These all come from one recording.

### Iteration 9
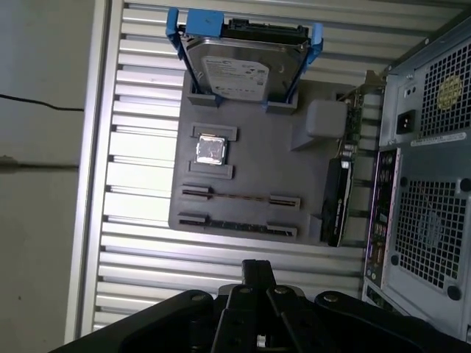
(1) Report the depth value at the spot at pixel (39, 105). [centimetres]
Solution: 116.2 centimetres
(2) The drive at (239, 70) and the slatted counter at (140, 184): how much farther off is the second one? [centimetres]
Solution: 10.8 centimetres
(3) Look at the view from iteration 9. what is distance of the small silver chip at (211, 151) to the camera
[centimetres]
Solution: 35.3 centimetres
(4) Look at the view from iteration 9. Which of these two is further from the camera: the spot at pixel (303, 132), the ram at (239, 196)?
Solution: the ram at (239, 196)

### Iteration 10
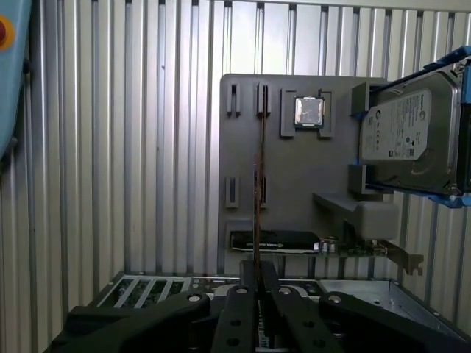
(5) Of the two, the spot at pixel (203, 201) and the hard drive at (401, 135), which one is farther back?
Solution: the spot at pixel (203, 201)
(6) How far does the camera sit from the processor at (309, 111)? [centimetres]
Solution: 33.9 centimetres
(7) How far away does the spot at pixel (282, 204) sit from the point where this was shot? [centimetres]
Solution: 35.9 centimetres
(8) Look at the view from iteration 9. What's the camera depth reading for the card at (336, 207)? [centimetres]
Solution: 29.4 centimetres

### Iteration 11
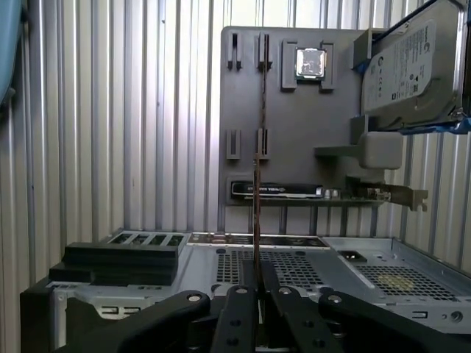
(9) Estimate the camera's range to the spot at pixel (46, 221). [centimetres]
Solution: 35.7 centimetres
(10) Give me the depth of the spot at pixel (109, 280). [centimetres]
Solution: 21.2 centimetres
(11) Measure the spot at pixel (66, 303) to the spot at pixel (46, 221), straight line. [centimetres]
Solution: 19.6 centimetres

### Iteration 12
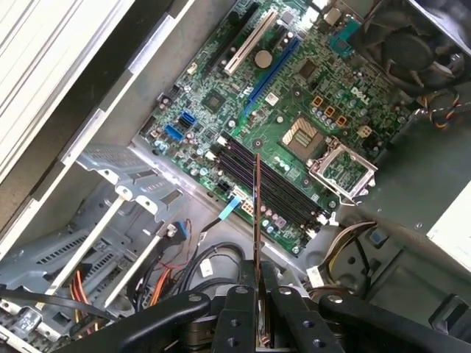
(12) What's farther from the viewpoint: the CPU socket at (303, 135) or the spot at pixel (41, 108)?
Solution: the CPU socket at (303, 135)

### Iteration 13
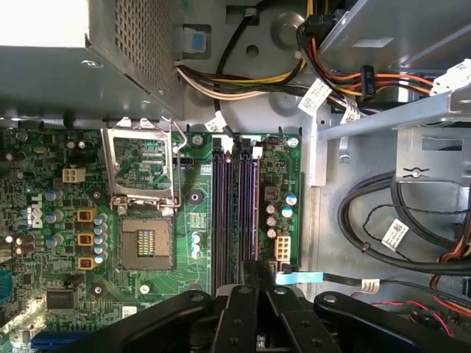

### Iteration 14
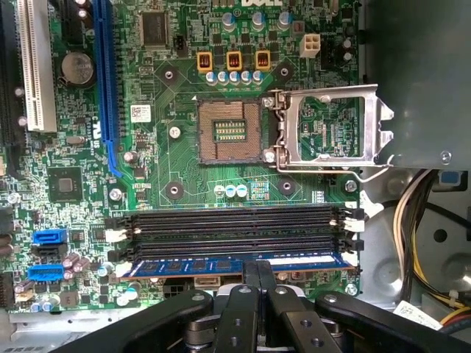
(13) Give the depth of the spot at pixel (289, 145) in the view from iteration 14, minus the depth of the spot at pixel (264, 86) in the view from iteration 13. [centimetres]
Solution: -2.8 centimetres
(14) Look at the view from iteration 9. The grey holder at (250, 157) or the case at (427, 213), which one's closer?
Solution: the case
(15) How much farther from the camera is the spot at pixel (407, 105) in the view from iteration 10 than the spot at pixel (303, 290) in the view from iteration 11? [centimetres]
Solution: 4.7 centimetres
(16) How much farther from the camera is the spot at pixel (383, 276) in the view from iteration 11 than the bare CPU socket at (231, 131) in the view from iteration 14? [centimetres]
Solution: 8.9 centimetres
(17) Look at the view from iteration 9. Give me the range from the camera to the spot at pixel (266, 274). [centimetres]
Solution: 13.5 centimetres
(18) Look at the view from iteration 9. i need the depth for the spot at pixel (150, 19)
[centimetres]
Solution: 37.1 centimetres
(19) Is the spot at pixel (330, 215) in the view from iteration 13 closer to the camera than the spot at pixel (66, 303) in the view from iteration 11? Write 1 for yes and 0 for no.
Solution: 0
